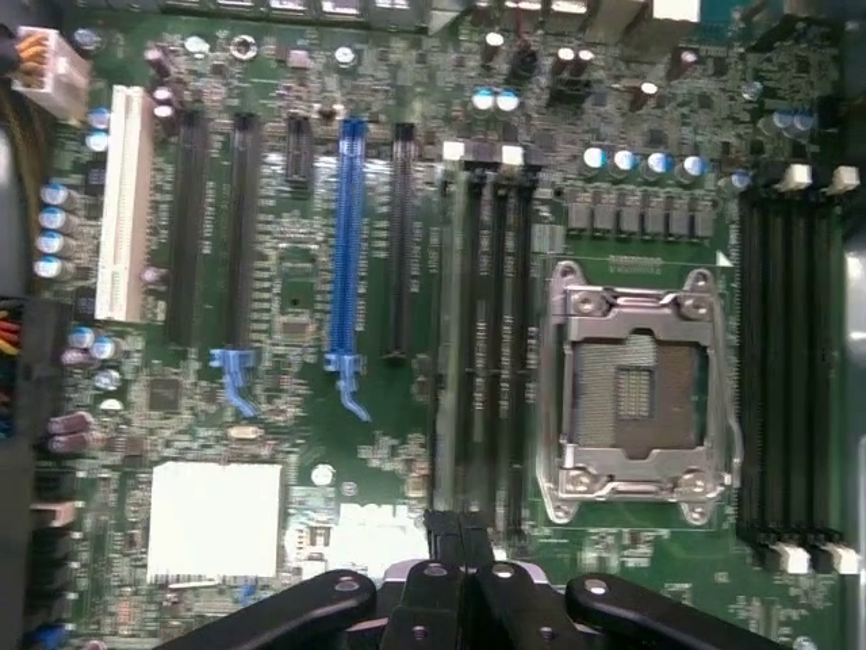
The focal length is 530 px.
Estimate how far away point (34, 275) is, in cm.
19.7
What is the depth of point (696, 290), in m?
0.216
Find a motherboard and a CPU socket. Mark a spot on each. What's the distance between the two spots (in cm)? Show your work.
Motherboard: pixel (393, 260), depth ≈ 20.8 cm
CPU socket: pixel (639, 423), depth ≈ 20.9 cm
Gap across the image ≈ 11.6 cm
Depth gap = 20.9 - 20.8 = 0.1 cm
Distance = √(gap across the image² + depth gap²) = √(11.6² + 0.1²) = 11.6 cm
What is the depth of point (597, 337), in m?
0.206
